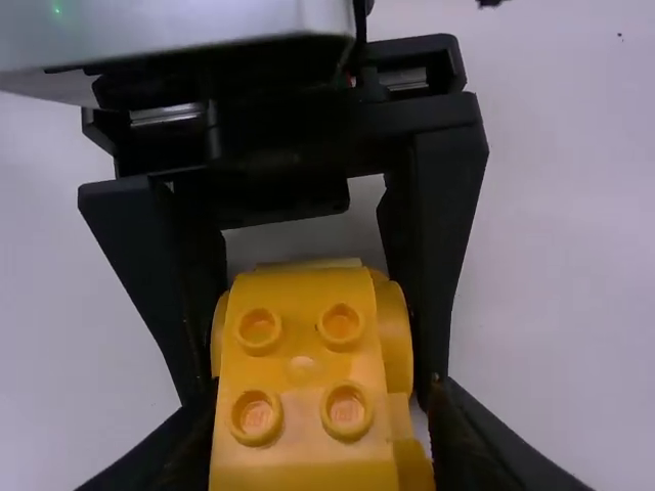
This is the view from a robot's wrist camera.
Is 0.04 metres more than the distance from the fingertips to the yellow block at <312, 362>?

yes

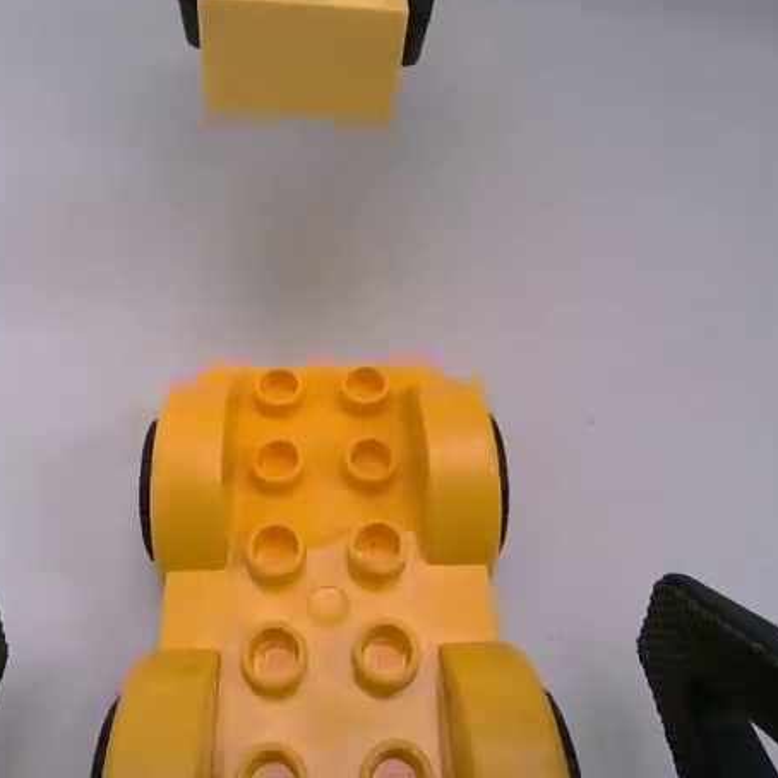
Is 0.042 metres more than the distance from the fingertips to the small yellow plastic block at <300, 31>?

no

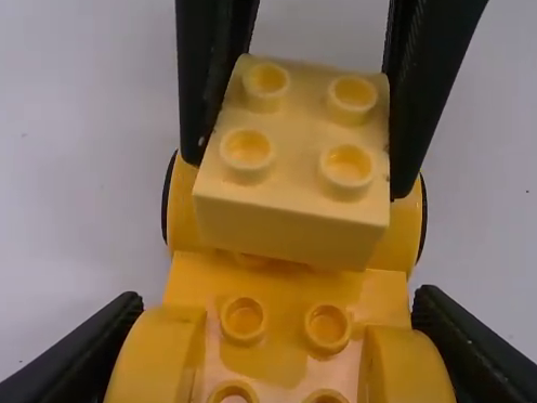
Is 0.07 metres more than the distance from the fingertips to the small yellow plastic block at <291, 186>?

yes

